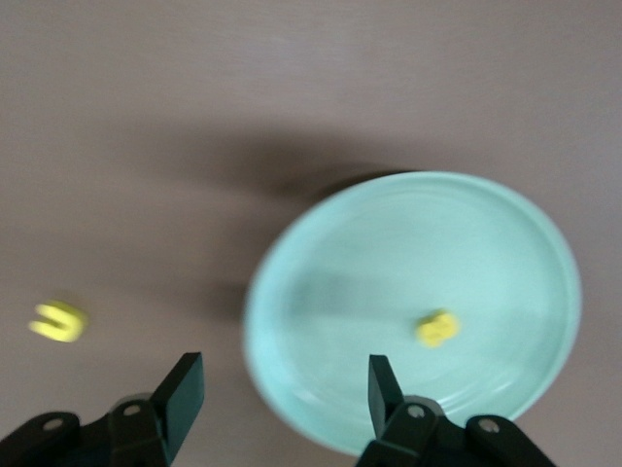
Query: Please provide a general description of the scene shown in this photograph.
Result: A round, pale turquoise plate with a small yellow object on it appears above a plain greyish-brown surface, and another small, curved yellow piece lies on the surface to the left. Two black gripper fingers extend into view from the bottom edge. The image is somewhat blurred, and a soft shadow falls to the left of the plate.
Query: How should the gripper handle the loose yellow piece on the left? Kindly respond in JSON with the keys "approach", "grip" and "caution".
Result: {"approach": "from directly above, with the fingers open", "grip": "gently close on opposite outer sides", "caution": "avoid pressing the fingertips hard into the surface"}
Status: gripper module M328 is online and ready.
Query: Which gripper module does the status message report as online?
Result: The status message reports that gripper module M328 is online.
Query: State whether the green plate @ (x=408, y=264) appears left or right of the gripper.
Result: Right, no doubt.
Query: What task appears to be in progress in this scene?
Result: Possibly placing small yellow pieces on a plate.
Query: Along the approach vector, what's the offset from the TCP to the green plate @ (x=408, y=264)?
Result: 77 mm forward.
Query: On the wrist camera, does the arm need to shift up or down to be pointed dead at the green plate @ (x=408, y=264)?
Result: Up in the wrist-cam view.
